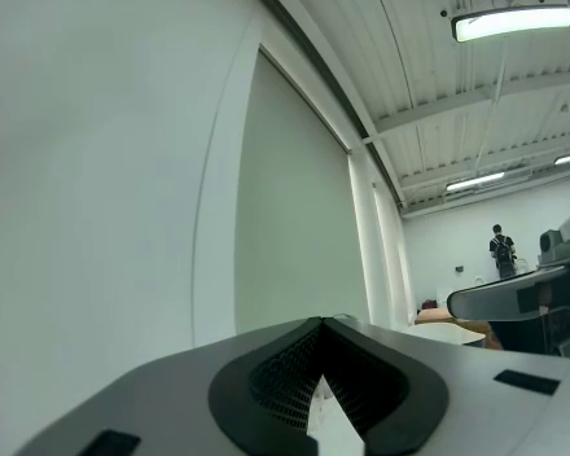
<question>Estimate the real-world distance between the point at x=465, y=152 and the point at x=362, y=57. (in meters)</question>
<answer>Looks like 2.49 meters.</answer>
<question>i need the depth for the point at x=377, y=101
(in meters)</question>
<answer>Somewhere near 1.66 meters.</answer>
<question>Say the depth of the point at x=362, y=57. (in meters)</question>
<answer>Its depth is about 1.24 meters.</answer>
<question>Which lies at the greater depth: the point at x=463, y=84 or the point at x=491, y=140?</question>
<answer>The point at x=491, y=140 is farther.</answer>
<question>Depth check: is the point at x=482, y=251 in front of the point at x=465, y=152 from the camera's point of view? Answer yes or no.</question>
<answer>No</answer>
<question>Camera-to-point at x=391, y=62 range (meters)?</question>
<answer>Roughly 1.22 meters.</answer>
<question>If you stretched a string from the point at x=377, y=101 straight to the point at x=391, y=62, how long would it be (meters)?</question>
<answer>Around 0.46 meters, point to point.</answer>
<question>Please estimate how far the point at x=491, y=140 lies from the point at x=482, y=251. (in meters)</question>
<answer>About 2.42 meters, straight-line.</answer>
